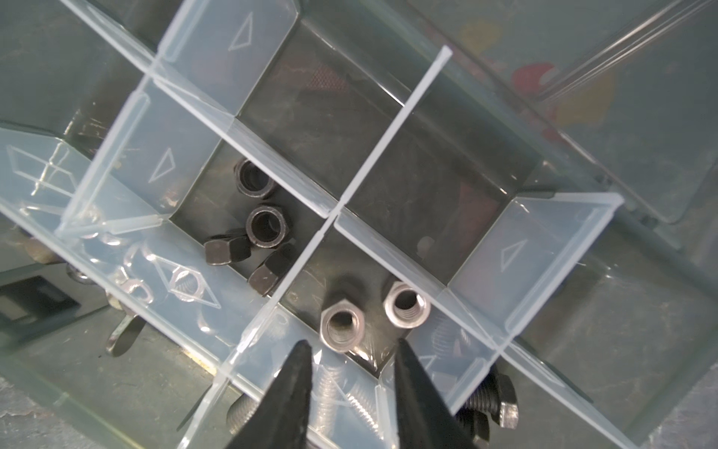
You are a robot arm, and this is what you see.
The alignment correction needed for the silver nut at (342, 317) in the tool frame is 4 millimetres left and 24 millimetres down.
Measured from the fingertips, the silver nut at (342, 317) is 47 millimetres away.
